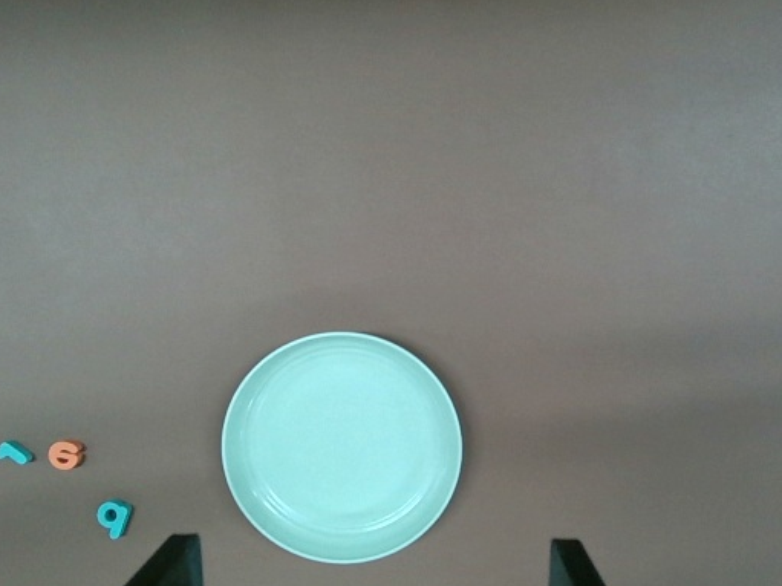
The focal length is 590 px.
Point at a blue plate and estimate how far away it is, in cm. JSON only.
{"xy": [343, 426], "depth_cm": 50.6}
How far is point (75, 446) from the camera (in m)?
0.508
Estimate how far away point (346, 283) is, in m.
0.496
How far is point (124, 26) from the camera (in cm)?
46.8
